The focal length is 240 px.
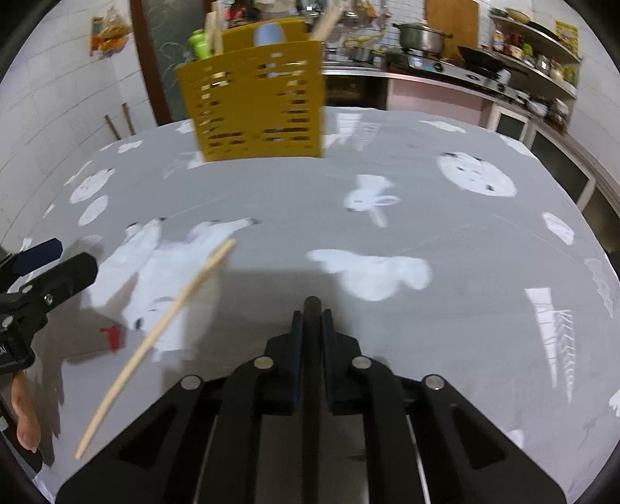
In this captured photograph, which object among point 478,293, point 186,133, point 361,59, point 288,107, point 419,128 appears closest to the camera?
point 478,293

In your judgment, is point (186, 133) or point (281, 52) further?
point (186, 133)

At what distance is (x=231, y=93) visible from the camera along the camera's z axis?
0.19 m

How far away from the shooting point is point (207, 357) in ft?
0.39

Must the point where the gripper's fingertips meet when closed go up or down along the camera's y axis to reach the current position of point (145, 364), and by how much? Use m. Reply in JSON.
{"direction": "down", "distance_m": 0.032}

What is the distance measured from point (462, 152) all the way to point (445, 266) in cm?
20.9

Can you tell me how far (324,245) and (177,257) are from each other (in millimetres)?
114

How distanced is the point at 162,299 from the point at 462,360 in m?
0.20

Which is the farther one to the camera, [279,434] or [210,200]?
[210,200]

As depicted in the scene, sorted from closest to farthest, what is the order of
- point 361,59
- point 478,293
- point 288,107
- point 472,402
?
1. point 472,402
2. point 478,293
3. point 288,107
4. point 361,59

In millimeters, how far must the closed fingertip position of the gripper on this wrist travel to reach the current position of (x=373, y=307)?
36

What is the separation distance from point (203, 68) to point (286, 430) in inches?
11.82

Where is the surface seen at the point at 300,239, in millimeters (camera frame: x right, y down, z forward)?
(-7, -11, 169)

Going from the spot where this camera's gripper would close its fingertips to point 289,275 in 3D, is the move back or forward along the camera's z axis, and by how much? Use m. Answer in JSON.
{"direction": "forward", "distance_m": 0.022}

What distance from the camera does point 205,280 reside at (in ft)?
0.49

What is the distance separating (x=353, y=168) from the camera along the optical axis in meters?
0.23

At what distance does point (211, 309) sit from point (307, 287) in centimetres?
6.2

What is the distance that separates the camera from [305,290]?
0.14 m

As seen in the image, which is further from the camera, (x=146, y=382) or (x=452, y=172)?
(x=452, y=172)

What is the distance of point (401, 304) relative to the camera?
0.437ft

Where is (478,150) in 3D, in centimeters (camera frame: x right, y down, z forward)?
(24.2, -15.0, 25.8)

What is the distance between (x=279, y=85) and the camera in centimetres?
18.8

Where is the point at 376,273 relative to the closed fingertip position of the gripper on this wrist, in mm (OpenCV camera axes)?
(41, -24, 19)

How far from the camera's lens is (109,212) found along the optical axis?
217 mm

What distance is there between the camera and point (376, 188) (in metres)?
0.20

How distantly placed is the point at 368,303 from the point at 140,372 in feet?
0.49

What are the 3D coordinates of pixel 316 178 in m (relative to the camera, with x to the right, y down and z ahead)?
(0.005, -0.071, 0.217)
